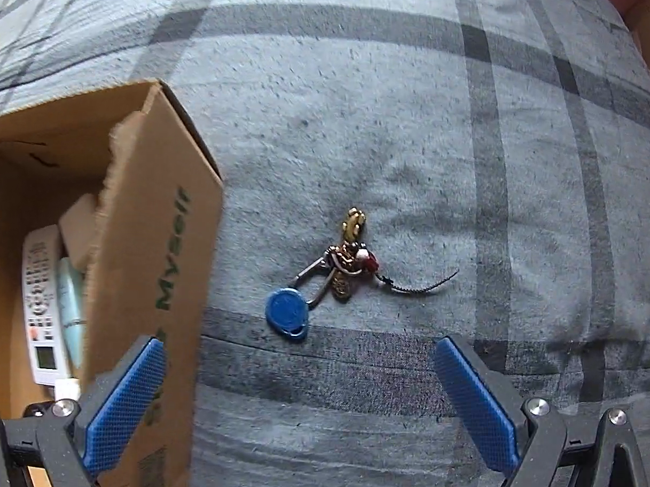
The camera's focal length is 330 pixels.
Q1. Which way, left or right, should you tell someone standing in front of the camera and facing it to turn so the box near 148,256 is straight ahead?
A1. right

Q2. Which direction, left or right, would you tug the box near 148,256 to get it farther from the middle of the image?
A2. left

